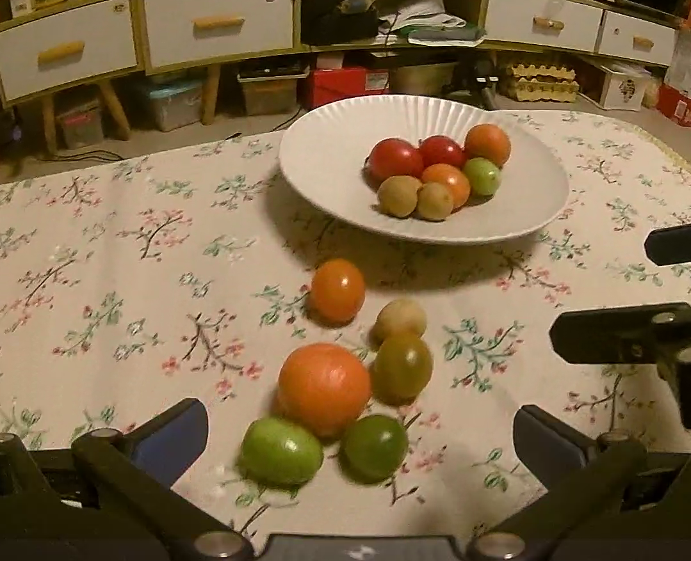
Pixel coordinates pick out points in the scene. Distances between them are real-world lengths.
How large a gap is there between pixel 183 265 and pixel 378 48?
1089mm

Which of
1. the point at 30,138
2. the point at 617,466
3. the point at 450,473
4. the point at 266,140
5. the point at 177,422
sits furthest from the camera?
the point at 30,138

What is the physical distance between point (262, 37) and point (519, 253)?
0.988 metres

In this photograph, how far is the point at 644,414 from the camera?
8.32 inches

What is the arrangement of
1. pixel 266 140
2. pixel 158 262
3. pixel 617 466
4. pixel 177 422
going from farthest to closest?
1. pixel 266 140
2. pixel 158 262
3. pixel 177 422
4. pixel 617 466

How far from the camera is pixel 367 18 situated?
107.9 cm

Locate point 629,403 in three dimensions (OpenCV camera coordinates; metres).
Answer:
(0.152, 0.065, 0.217)

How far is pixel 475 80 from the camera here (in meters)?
1.237

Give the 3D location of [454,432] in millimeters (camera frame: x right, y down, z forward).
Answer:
(51, 72, 213)

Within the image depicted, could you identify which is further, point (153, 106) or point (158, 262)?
point (153, 106)

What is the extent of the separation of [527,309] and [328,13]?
1.044 meters

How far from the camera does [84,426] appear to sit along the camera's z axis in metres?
0.203

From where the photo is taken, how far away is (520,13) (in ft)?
3.844

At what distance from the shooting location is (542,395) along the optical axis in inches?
8.83

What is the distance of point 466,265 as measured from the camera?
0.293m

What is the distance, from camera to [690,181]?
1.339 feet

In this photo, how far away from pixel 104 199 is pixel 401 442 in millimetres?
296

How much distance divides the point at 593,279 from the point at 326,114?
0.783 ft

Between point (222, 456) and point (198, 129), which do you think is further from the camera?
point (198, 129)

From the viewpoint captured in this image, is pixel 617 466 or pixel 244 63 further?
pixel 244 63

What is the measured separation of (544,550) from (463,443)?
0.526ft

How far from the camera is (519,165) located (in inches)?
13.60

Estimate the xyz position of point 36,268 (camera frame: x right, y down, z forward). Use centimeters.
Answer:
(-21.5, -1.0, 28.2)
